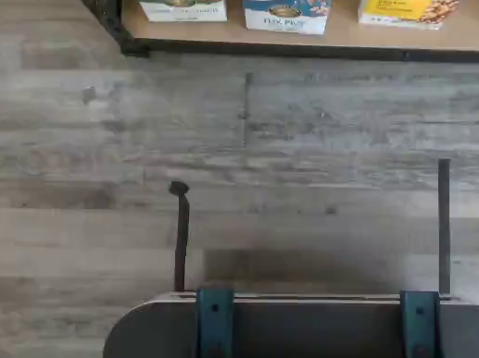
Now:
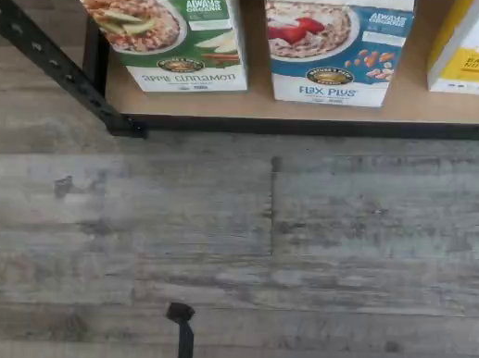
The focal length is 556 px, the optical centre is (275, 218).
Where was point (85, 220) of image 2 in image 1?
[106, 121]
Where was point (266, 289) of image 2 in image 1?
[241, 171]
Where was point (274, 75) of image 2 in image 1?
[246, 10]
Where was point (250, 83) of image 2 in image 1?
[229, 16]
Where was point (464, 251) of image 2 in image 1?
[383, 143]
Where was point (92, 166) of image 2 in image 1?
[109, 79]
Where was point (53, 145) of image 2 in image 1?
[79, 63]
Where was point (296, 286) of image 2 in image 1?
[263, 169]
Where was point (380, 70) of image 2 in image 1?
[318, 7]
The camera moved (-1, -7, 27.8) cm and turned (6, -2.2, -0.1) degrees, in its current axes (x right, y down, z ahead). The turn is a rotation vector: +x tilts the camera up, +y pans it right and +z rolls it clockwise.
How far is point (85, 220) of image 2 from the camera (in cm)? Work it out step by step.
Match in image 1: (106, 121)
Lens distortion: small
Without the rotation = (106, 121) rotated by (-6, 2.2, 0.1) degrees = (131, 181)
Disparity in x = 131 - 85 = 46 px
Pixels from centre = 131 - 275 = -144 px
Depth = (focal length * move right - pixels from centre * move ahead) / disparity = (556 * (-1) - (-144) * 27.8) / 46 = (-556 - (-4003.2)) / 46 = 3447.2 / 46 = 74.9 cm
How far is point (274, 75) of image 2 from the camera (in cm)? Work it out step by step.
Match in image 1: (246, 10)
Lens distortion: small
Without the rotation = (246, 10) rotated by (-6, 2.2, 0.1) degrees = (268, 74)
Disparity in x = 268 - 274 = -6 px, too small to triangulate
Estimated depth ≈ 59.2 cm
